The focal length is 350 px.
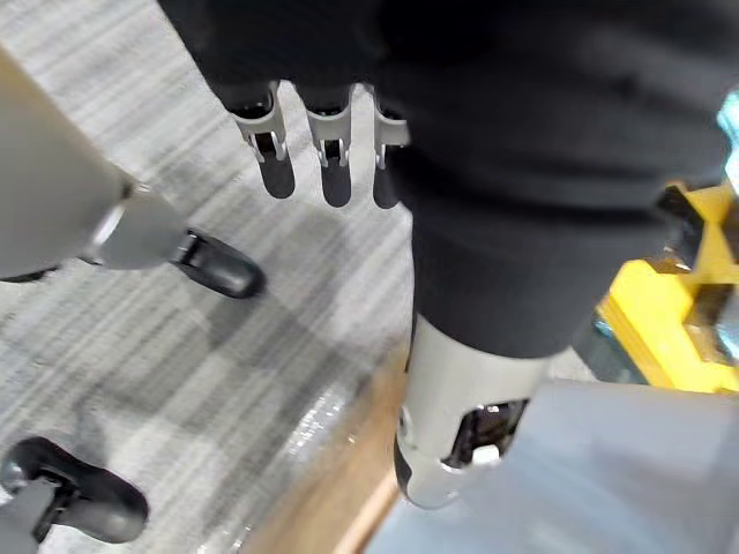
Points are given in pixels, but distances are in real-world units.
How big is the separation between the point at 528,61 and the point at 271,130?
11.5 centimetres

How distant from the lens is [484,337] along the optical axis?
75mm

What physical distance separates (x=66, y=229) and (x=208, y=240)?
346 millimetres

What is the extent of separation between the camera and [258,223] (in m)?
0.563

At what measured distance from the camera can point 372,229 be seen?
0.621 m

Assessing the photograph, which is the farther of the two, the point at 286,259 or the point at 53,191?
the point at 286,259

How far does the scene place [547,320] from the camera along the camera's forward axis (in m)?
0.070

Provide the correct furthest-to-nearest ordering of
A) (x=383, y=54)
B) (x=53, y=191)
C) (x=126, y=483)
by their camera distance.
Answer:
(x=126, y=483), (x=53, y=191), (x=383, y=54)

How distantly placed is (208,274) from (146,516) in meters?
0.346

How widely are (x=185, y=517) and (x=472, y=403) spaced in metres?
0.582

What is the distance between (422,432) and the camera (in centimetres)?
10.6

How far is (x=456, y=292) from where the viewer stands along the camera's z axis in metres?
0.072

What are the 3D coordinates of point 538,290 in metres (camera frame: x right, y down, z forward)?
(0.030, 0.001, 0.065)

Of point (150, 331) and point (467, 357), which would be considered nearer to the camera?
point (467, 357)

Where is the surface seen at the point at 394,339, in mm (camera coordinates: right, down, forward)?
(26, 95, 610)

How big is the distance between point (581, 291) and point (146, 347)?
581 millimetres

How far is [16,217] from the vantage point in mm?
159

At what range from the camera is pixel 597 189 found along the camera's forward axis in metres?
0.055

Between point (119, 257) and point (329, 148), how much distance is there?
0.685 feet

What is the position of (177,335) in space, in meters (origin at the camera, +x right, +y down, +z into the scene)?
(-0.299, 0.073, 0.513)

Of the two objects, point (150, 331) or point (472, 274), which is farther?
point (150, 331)

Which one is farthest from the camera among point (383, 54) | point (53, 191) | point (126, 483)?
point (126, 483)

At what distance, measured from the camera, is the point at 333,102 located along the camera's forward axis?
0.125 metres
